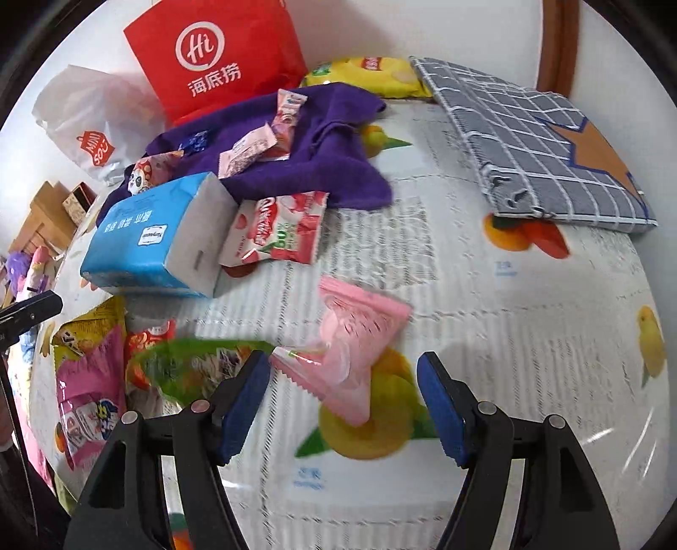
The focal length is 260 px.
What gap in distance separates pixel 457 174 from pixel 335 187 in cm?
10.9

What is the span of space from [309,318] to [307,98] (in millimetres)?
293

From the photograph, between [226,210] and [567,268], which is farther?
[226,210]

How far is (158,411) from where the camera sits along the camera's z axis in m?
0.138

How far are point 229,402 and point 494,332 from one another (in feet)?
0.464

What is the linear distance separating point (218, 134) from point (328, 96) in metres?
0.176

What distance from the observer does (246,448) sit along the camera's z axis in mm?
122

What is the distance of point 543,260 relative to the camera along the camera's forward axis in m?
0.149

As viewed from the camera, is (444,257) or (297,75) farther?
(297,75)

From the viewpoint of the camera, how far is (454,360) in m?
0.133

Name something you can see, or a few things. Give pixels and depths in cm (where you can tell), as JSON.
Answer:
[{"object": "magenta pouch", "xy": [89, 389]}, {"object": "yellow packet", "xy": [85, 334]}, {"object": "purple cloth", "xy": [296, 161]}, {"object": "pink snack packet", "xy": [356, 356]}, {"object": "strawberry-print packet", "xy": [279, 229], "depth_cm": 16.9}, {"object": "green packet", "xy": [191, 364]}]

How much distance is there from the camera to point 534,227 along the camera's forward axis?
16.2 centimetres

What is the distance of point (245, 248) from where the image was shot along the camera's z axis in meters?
0.178

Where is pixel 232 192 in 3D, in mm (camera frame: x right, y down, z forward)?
(-94, -80, 195)

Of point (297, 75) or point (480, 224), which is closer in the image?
point (480, 224)

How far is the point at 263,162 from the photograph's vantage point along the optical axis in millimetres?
242

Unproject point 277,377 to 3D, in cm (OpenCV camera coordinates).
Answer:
(-3.9, 5.3, 14.4)

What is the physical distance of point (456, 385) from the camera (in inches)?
3.12
